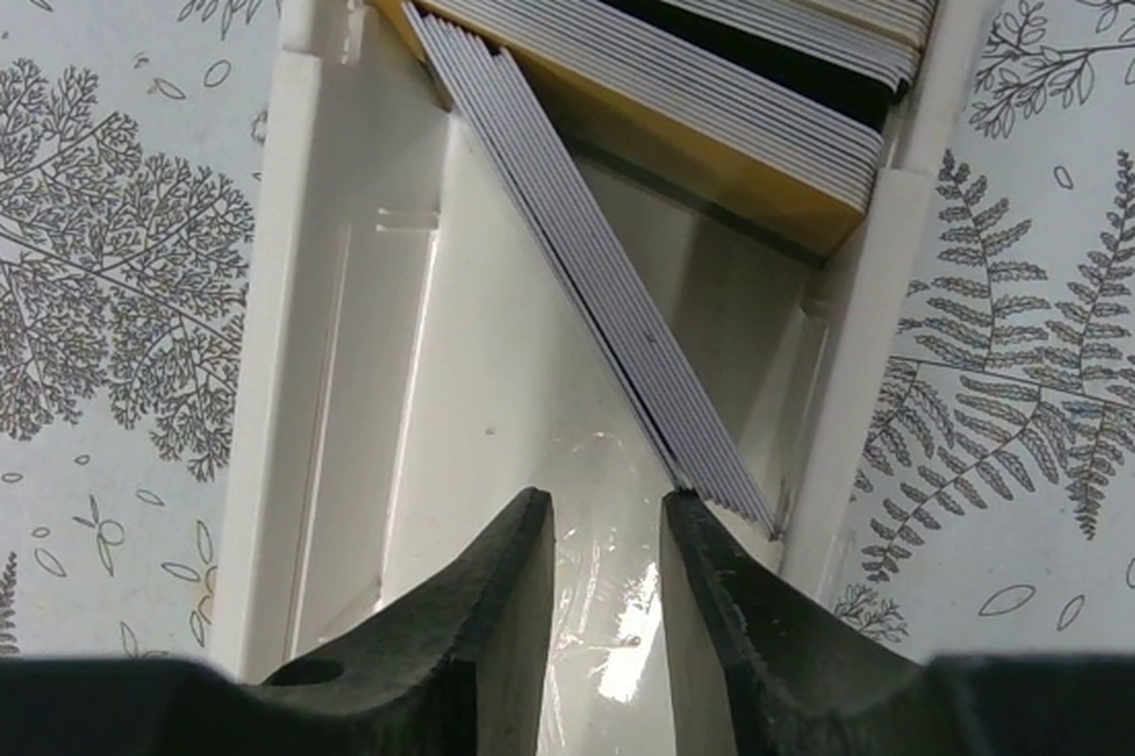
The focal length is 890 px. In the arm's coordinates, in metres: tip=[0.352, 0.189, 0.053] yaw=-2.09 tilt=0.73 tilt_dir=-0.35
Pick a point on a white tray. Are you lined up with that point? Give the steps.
White tray: at (429, 394)
Where the gripper would land if lowered vertically: (638, 450)
Offset right in the picture: about -0.046 m
Offset up in the picture: about 0.012 m
Picture right, in the arm's axes = (cos(yaw), sin(yaw)) = (cos(-2.09), sin(-2.09)) = (-0.496, -0.868)
Picture up, in the arm's axes = (-sin(yaw), cos(yaw)) = (0.868, -0.496)
Move = offset right * picture right + offset up * picture up = -0.046 * (-0.496, -0.868) + 0.012 * (0.868, -0.496) = (0.033, 0.034) m
Target = tip + move = (0.352, 0.189) + (0.033, 0.034) = (0.385, 0.223) m
Distance to move = sqrt(0.033^2 + 0.034^2) = 0.047 m
Lined up (within 0.02 m)? 0.047 >= 0.02, so no
